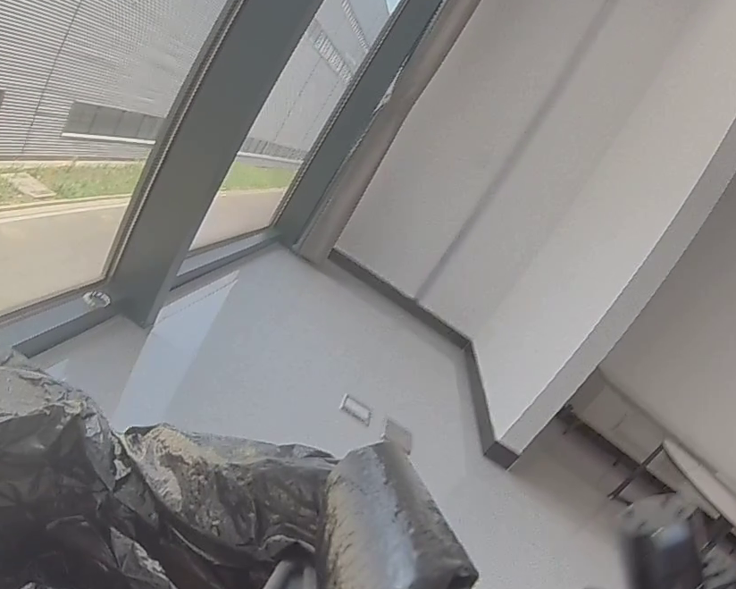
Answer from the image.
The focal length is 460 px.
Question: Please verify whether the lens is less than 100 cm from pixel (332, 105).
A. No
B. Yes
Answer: A. No

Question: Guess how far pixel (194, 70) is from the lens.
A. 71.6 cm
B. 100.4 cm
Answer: B. 100.4 cm

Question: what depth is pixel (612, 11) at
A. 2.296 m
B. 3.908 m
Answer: A. 2.296 m

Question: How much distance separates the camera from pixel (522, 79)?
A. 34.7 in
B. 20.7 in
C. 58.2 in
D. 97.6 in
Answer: D. 97.6 in

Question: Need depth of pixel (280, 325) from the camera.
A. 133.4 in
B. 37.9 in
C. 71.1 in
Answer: C. 71.1 in

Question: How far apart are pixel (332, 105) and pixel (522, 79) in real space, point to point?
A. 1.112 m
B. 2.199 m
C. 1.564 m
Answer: A. 1.112 m

